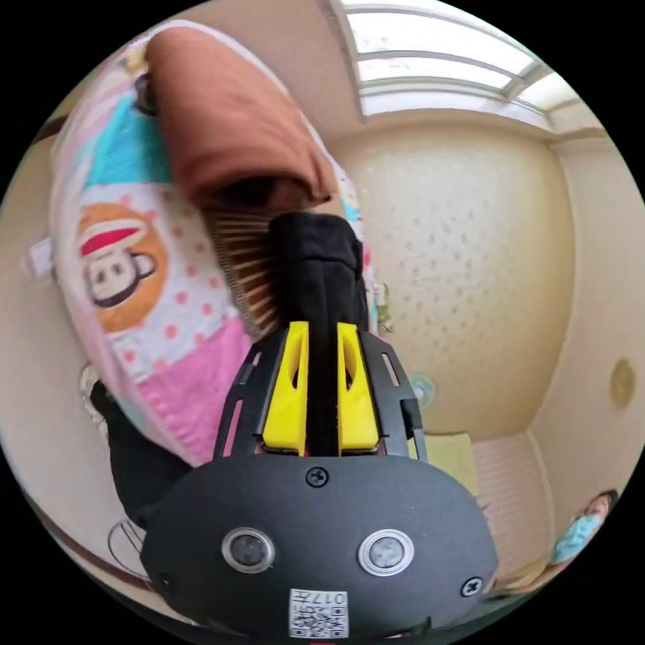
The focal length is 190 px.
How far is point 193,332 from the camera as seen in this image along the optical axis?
136 millimetres

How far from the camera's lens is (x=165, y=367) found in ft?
0.36

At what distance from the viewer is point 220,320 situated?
163 millimetres

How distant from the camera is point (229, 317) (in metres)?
0.17

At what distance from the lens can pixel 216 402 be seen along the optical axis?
142 millimetres

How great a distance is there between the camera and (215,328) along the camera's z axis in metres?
0.16
